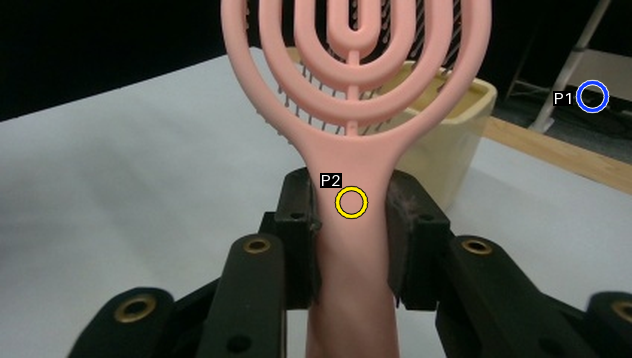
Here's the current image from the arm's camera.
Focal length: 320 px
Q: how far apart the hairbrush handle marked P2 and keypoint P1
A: 2120 mm
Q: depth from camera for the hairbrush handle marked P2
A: 79 mm
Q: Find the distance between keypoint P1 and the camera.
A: 1619 mm
